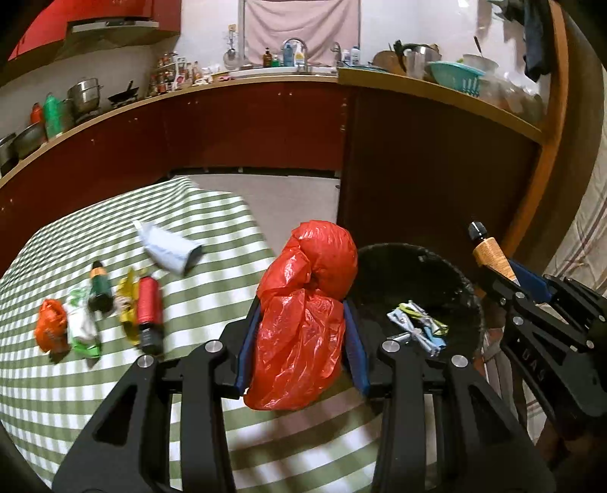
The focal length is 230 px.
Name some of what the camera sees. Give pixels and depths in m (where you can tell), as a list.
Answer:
- crumpled red plastic bag (308, 310): 0.099 m
- yellow wrapper (126, 299): 0.155 m
- dark green bottle (100, 288)
- black trash bin (448, 276): 0.309 m
- orange bag (49, 330)
- green checked table (76, 379)

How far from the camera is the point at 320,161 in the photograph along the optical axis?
1621mm

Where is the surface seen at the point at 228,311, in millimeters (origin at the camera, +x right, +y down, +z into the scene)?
(-61, 52, 175)

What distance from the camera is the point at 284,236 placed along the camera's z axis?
1.196 m

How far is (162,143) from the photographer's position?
1516 millimetres

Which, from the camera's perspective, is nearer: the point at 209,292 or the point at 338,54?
the point at 209,292

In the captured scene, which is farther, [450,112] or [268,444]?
[450,112]

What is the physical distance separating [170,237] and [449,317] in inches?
15.64

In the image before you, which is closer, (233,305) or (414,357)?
(414,357)

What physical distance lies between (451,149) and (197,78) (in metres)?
2.100

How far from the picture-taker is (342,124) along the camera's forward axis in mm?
1415

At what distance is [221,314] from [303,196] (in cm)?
137.7

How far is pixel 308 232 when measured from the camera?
116 mm

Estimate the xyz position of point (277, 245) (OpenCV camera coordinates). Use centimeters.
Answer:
(-13.5, -0.5, 113.9)

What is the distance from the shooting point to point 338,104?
1.323 m

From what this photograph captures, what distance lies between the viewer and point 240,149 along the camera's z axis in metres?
1.609

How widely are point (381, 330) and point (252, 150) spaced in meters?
1.743

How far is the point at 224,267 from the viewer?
0.693ft
